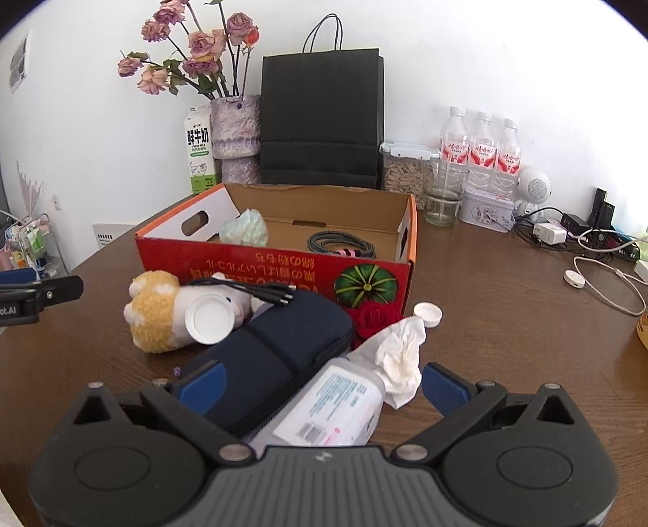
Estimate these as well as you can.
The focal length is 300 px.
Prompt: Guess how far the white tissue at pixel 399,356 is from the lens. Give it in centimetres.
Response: 22.5 centimetres.

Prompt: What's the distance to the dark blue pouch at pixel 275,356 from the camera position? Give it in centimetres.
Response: 20.9 centimetres.

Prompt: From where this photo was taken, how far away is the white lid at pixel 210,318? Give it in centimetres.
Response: 23.2 centimetres.

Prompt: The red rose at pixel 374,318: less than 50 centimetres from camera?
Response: Yes.

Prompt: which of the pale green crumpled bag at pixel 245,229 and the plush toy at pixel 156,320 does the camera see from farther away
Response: The pale green crumpled bag.

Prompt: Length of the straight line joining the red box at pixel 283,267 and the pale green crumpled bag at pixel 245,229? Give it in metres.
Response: 0.126 metres.

